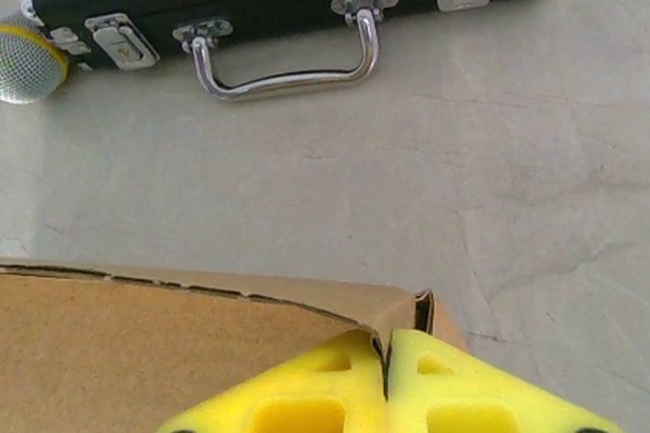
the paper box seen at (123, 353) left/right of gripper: Left.
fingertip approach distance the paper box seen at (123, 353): 1.0 centimeters.
